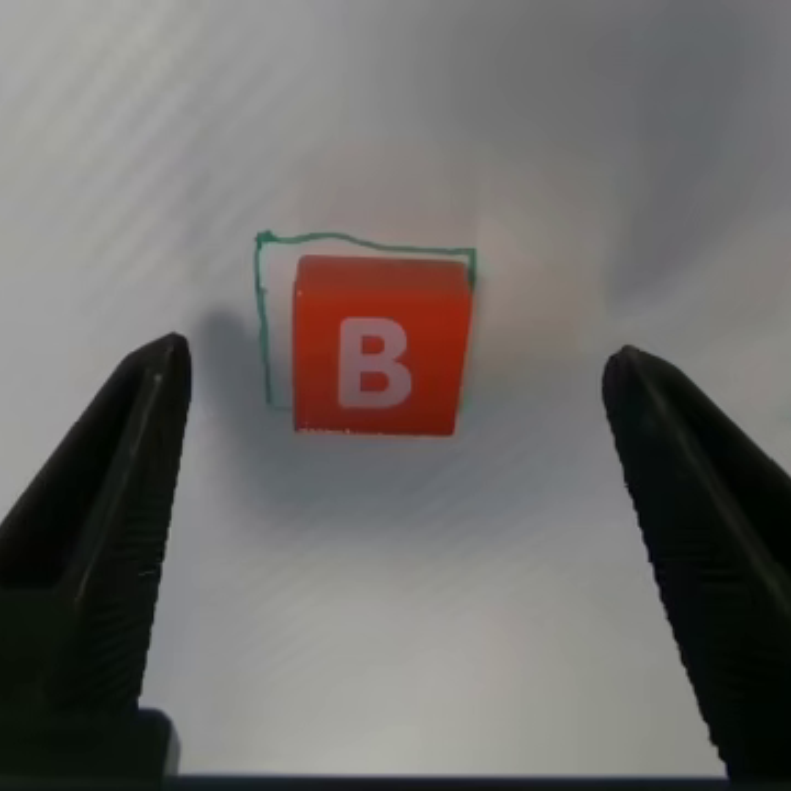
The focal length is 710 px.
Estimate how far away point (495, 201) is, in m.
0.12
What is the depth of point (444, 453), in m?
0.15
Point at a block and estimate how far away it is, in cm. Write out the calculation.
Position in the image: (381, 310)
Edges: (377, 434), (384, 258)
Size in the image = √((384 − 377)² + (434 − 258)²) = 176 px
Actual size ≈ 3.2 cm
Depth = focal length × actual size ÷ size in the image = 710 × 3.2 ÷ 176 = 12.9 cm
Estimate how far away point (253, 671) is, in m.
0.19
